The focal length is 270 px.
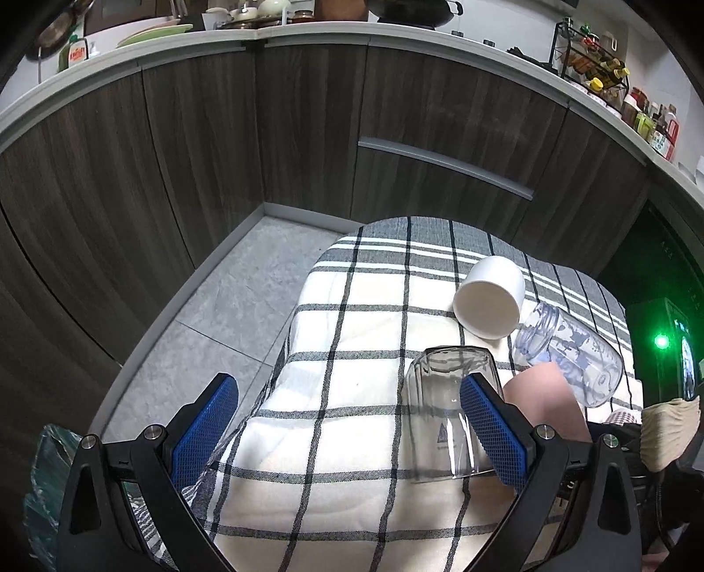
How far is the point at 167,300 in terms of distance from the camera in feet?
2.326

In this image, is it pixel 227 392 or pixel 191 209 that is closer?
pixel 227 392

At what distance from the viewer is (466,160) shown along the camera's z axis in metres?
0.696

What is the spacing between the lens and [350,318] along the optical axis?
10.09 inches

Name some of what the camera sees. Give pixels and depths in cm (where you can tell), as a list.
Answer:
- checked cloth (352, 343): 23.9 cm
- clear glass (445, 414)
- clear blue-printed jar (572, 352)
- white cup (489, 304): 22.5 cm

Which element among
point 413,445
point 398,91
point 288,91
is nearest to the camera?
point 413,445

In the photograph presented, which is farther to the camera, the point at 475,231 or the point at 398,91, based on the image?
the point at 398,91

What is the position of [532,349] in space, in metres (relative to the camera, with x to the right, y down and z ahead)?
(0.176, 0.049, 0.214)

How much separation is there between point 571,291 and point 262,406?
17.30 inches

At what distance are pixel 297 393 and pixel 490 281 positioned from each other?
0.189 meters

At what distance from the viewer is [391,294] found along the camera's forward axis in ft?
0.918

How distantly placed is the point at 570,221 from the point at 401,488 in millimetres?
967

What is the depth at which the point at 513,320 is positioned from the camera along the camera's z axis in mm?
216

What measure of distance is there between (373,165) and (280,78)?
1.466 ft

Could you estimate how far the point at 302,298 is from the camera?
0.884 ft

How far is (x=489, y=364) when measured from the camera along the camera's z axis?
179 mm

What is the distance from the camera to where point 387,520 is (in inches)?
5.65

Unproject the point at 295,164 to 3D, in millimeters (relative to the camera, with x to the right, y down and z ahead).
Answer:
(-199, -496, 905)
